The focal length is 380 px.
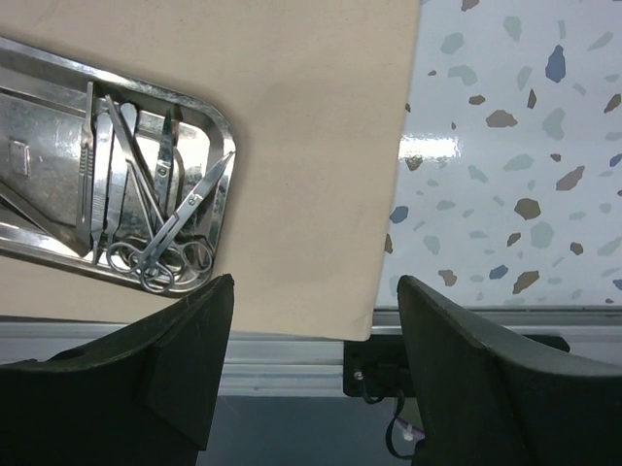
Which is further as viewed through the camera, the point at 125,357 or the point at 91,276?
the point at 91,276

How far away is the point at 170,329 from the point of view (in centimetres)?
9.1

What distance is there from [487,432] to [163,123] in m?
0.26

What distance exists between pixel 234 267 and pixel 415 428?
0.26 metres

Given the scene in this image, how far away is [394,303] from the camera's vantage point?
1.081ft

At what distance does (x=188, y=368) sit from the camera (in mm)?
97

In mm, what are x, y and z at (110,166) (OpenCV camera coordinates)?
(-150, -52, 272)

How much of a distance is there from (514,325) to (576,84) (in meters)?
0.20

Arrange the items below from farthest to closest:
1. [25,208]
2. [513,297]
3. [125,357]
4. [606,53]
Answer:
[513,297] > [25,208] > [606,53] > [125,357]

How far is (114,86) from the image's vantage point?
0.25 metres

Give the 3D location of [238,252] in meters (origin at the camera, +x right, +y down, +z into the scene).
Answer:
(-0.064, 0.011, 0.305)

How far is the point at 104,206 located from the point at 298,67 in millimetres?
177

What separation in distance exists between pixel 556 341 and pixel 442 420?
307mm

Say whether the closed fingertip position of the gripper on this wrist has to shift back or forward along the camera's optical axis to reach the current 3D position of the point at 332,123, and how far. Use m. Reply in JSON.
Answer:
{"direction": "forward", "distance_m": 0.109}

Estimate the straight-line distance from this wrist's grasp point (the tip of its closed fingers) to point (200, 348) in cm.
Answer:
5.4

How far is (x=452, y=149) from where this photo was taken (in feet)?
0.87

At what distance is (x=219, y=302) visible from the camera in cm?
12.7

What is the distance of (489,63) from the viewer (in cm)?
24.0

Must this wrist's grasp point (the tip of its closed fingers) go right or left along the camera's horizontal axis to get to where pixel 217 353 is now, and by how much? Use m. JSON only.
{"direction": "left", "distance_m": 0.032}

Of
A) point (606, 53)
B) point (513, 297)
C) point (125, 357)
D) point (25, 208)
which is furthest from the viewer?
point (513, 297)

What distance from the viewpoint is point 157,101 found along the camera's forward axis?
0.25m

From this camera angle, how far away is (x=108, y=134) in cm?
26.2

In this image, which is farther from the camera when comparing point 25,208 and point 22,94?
point 25,208

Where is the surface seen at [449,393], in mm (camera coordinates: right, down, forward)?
(31, 37, 91)

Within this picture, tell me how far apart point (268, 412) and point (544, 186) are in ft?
1.07

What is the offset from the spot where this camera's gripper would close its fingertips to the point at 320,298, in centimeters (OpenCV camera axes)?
(0.3, 3.2, 17.5)

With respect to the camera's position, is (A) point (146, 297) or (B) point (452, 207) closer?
(B) point (452, 207)
